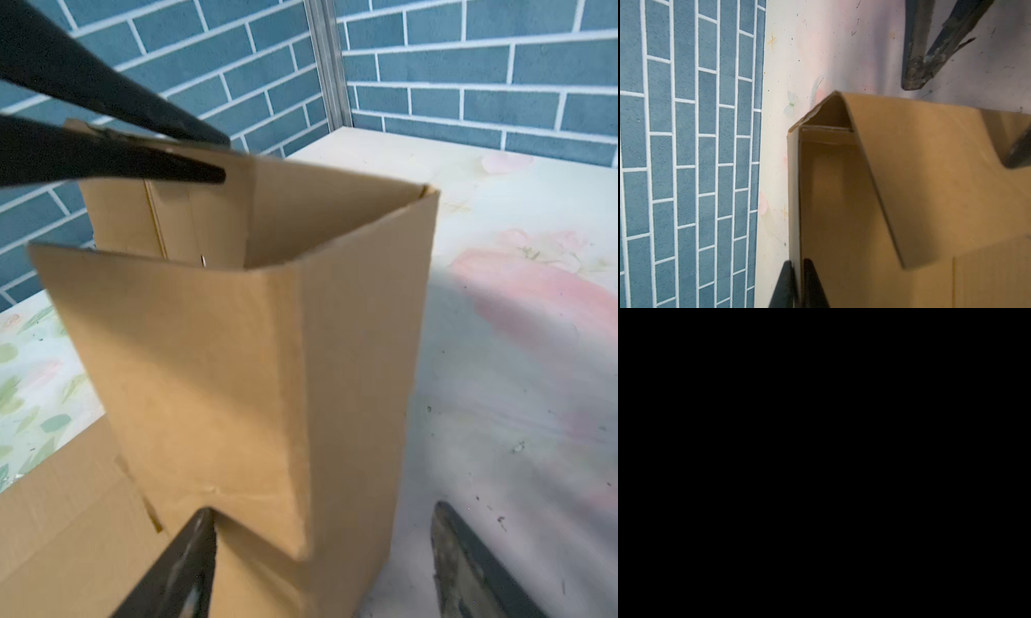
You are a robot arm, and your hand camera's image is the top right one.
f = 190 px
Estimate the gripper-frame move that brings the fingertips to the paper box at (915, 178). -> right by 4.3 centimetres, then up by 5.1 centimetres, then back by 0.3 centimetres
